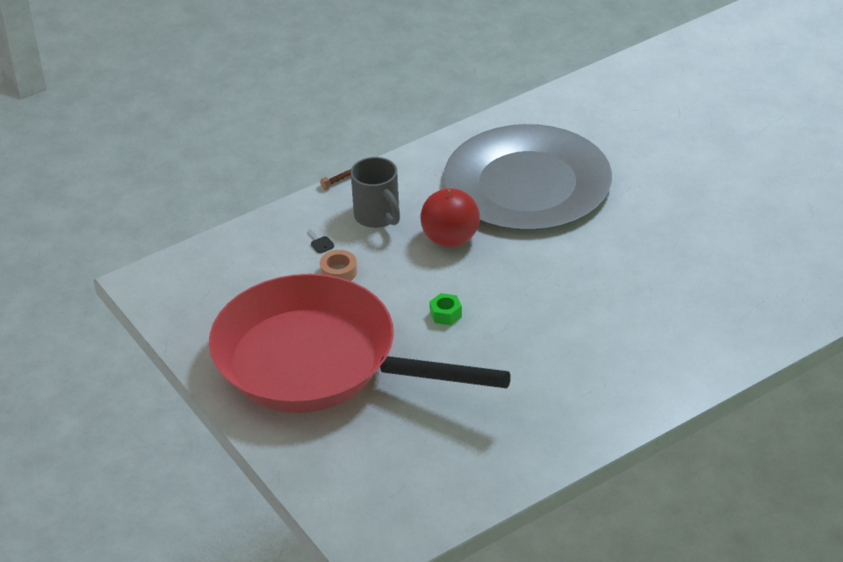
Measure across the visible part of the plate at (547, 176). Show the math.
True size ≈ 24.2 cm
Opposite edges: (443, 176), (611, 176)
Size in the image = 611 − 443 = 168 px
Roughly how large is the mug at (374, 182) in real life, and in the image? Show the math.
True size ≈ 10.0 cm
Opposite edges: (373, 157), (377, 227)
Size in the image = √((377 − 373)² + (227 − 157)²) = 70 px
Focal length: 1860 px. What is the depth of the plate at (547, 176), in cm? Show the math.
Distance = focal length × true size ÷ size in the image = 1860 × 24.2 ÷ 168 = 267.9 cm
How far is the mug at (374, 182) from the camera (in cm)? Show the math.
Distance = focal length × true size ÷ size in the image = 1860 × 10.0 ÷ 70 = 265.7 cm
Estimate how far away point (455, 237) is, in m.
2.560
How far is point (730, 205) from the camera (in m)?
2.648
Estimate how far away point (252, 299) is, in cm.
248.3
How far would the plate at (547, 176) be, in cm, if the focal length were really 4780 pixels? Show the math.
Distance = focal length × true size ÷ size in the image = 4780 × 24.2 ÷ 168 = 688.5 cm
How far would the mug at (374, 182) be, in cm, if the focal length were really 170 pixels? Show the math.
Distance = focal length × true size ÷ size in the image = 170 × 10.0 ÷ 70 = 24.3 cm
